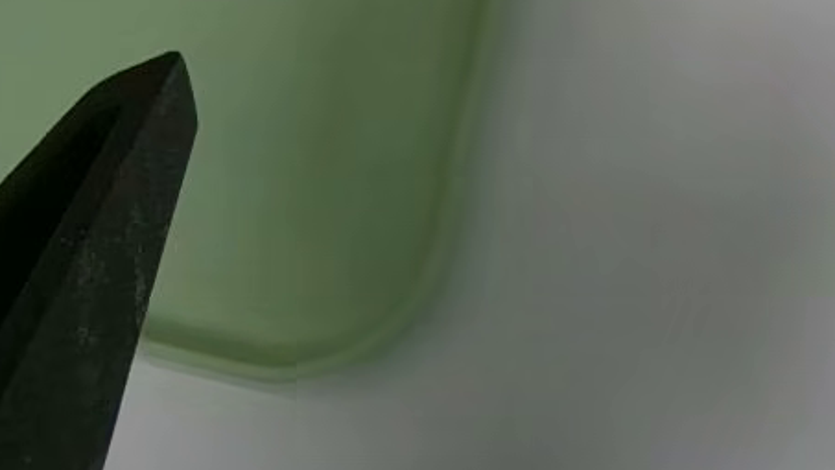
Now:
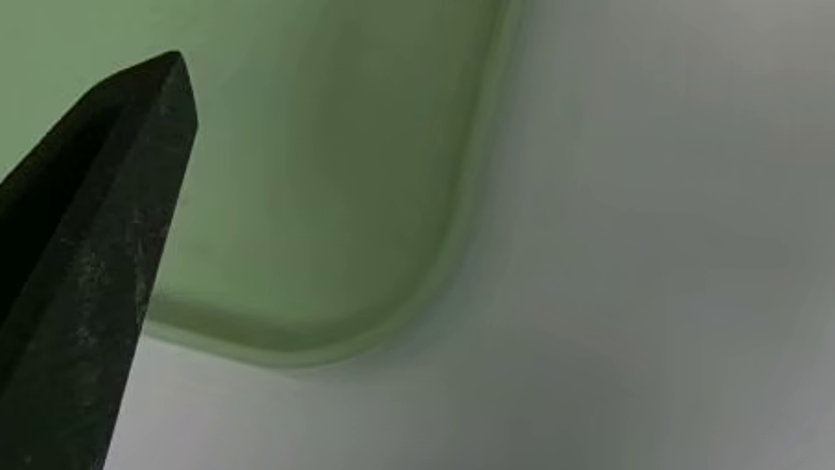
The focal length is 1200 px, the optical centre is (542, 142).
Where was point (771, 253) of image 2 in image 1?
[727, 271]
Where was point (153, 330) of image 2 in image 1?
[149, 345]
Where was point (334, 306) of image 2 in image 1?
[321, 328]
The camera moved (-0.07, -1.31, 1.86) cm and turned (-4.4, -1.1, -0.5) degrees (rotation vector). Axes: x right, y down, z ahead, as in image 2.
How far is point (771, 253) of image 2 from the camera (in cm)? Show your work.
Match in image 1: (727, 271)
Lens distortion: small
Corrected for the turn = (727, 271) rotated by (4.4, 1.1, 0.5) degrees = (749, 180)
Disparity in y = 180 - 253 = -73 px
Pixels from centre = 180 - 142 = 38 px
Depth = (focal length · move down - pixels from centre · move ahead) / disparity = (1200 · (-1.31) - 38 · 1.86) / (-73) = (-1572 - 70.68) / (-73) = -1642.68 / (-73) = 22.5 cm
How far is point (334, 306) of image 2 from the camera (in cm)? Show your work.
Match in image 1: (321, 328)
Lens distortion: small
Corrected for the turn = (321, 328) rotated by (4.4, 1.1, 0.5) degrees = (345, 232)
Disparity in y = 232 - 306 = -74 px
Pixels from centre = 232 - 142 = 90 px
Depth = (focal length · move down - pixels from centre · move ahead) / disparity = (1200 · (-1.31) - 90 · 1.86) / (-74) = (-1572 - 167.4) / (-74) = -1739.4 / (-74) = 23.5 cm
